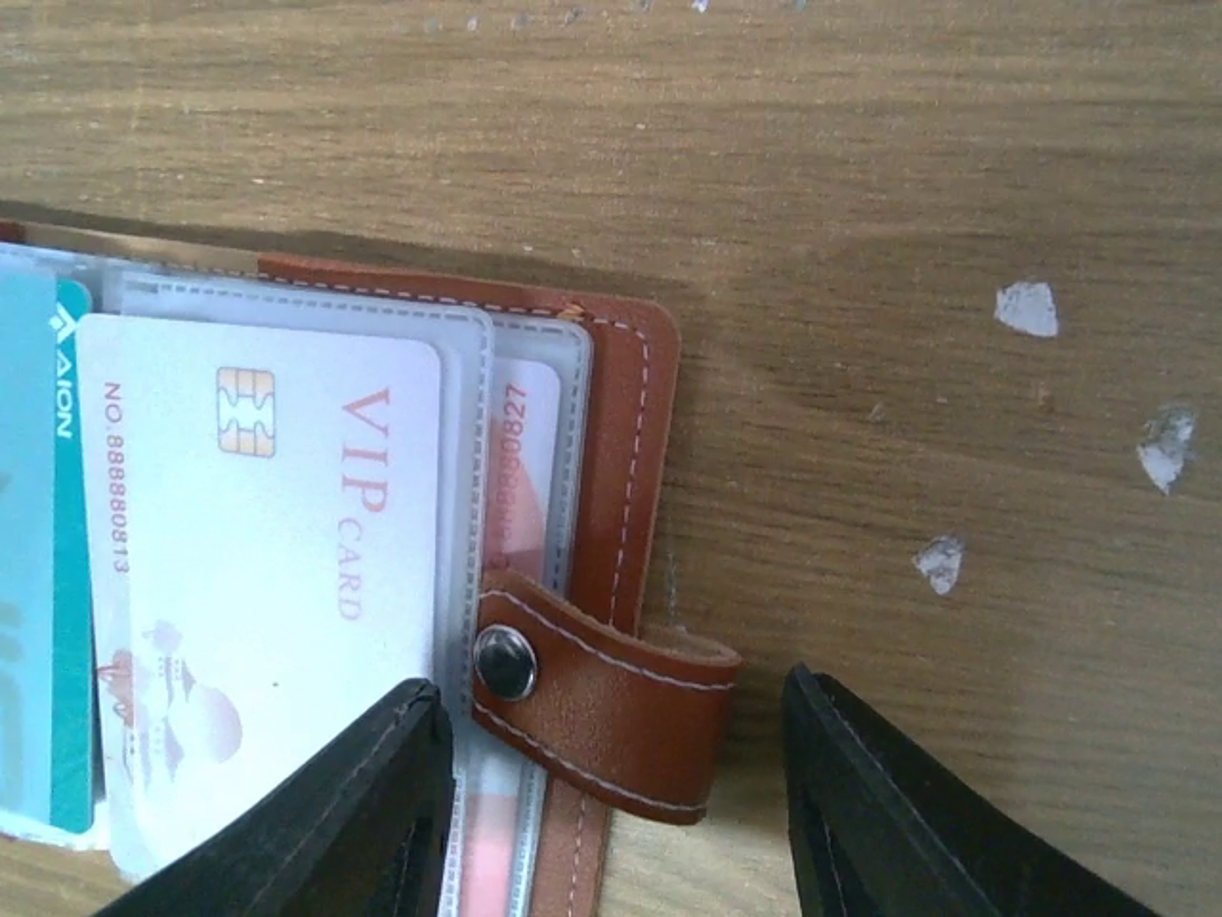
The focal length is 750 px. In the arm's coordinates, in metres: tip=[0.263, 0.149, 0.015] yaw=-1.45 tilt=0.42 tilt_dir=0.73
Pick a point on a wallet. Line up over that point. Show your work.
Wallet: pixel (621, 717)
Where the gripper would land: (617, 718)
Error right in the picture: about 0.003 m
Error up in the picture: about 0.005 m
Picture right, in the arm's axes = (cos(yaw), sin(yaw)) = (cos(-1.45), sin(-1.45)) = (0.121, -0.993)
Picture up, in the arm's axes = (-sin(yaw), cos(yaw)) = (0.993, 0.121)
Move = error right * picture right + error up * picture up = 0.003 * (0.121, -0.993) + 0.005 * (0.993, 0.121) = (0.005, -0.002) m
New position = tip + move = (0.263, 0.149) + (0.005, -0.002) = (0.268, 0.147) m
Distance to move = sqrt(0.005^2 + (-0.002)^2) = 0.005 m
Already lined up (within 0.02 m)? 0.005 < 0.02, so yes
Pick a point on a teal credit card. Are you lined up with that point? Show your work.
Teal credit card: pixel (44, 574)
Where the gripper would land: (617, 718)
Error right in the picture: about -0.087 m
Error up in the picture: about 0.016 m
Picture right, in the arm's axes = (cos(yaw), sin(yaw)) = (cos(-1.45), sin(-1.45)) = (0.121, -0.993)
Picture up, in the arm's axes = (-sin(yaw), cos(yaw)) = (0.993, 0.121)
Move = error right * picture right + error up * picture up = -0.087 * (0.121, -0.993) + 0.016 * (0.993, 0.121) = (0.005, 0.088) m
New position = tip + move = (0.263, 0.149) + (0.005, 0.088) = (0.268, 0.237) m
Distance to move = sqrt(0.005^2 + 0.088^2) = 0.088 m
Lined up (within 0.02 m)? 0.088 >= 0.02, so no
